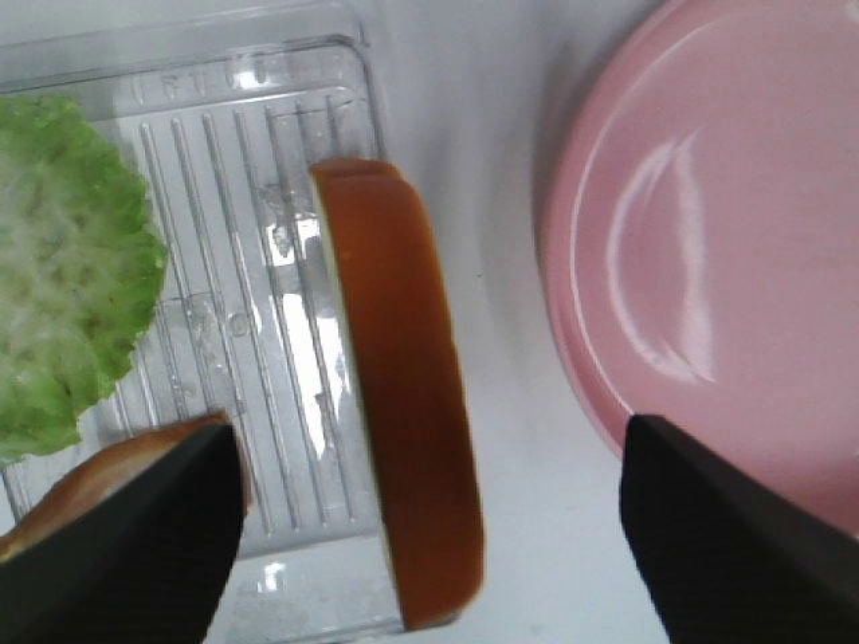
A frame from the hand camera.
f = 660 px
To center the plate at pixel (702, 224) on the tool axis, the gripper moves 4.2 inches to the right and 0.3 inches up.
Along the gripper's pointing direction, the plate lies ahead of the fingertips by 5.6 inches.
